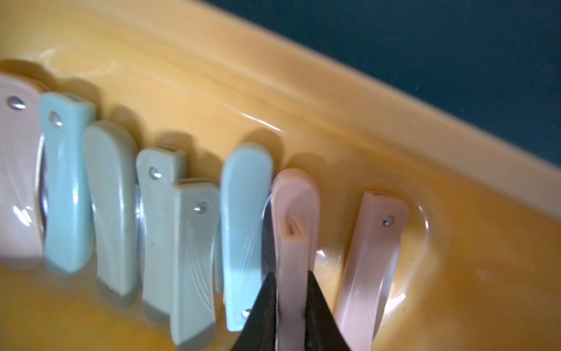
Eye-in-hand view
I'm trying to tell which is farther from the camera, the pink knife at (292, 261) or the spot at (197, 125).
The spot at (197, 125).
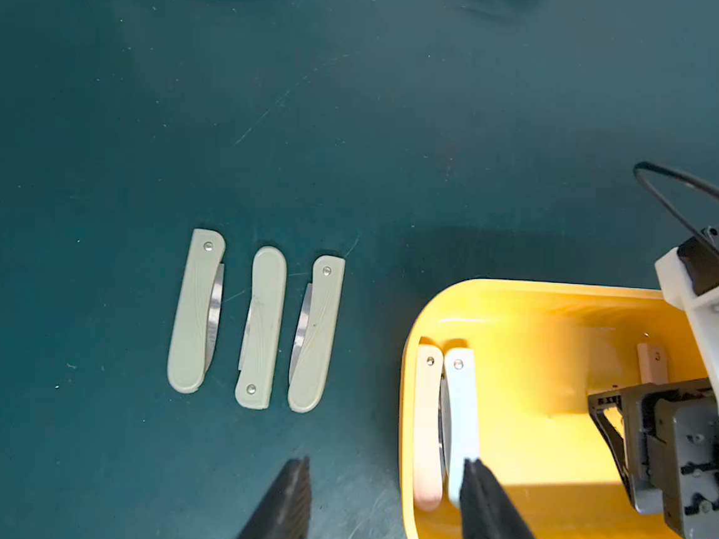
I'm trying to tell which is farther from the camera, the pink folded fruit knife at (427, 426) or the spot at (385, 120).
The spot at (385, 120).
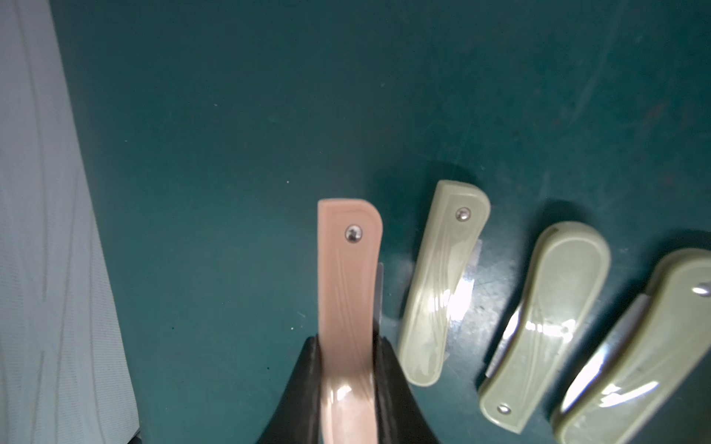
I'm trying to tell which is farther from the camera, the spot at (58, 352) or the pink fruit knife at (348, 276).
The spot at (58, 352).
